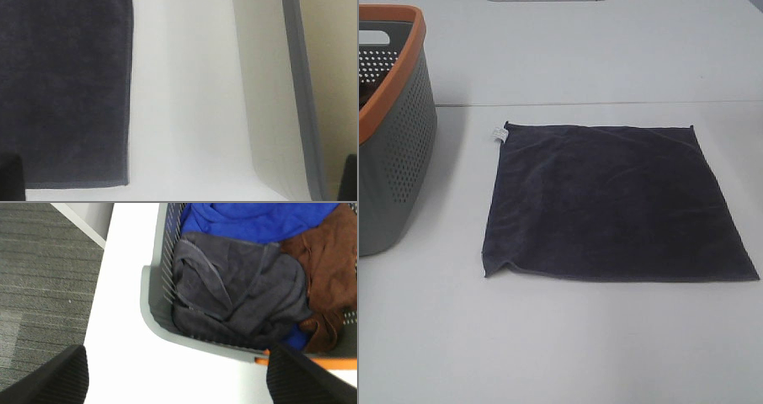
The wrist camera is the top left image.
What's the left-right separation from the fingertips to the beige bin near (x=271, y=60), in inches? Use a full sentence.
The left-right offset of the beige bin near (x=271, y=60) with respect to the end effector is 3.1 in to the right.

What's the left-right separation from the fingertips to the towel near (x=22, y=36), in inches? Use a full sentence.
The left-right offset of the towel near (x=22, y=36) with respect to the end effector is 6.8 in to the left.

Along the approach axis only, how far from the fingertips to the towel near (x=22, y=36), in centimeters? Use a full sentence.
The approach-axis offset between the TCP and the towel near (x=22, y=36) is 34.7 cm.

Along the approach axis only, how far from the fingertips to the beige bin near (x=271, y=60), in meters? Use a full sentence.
For the fingertips to be even with the beige bin near (x=271, y=60), the arm must advance 0.217 m.

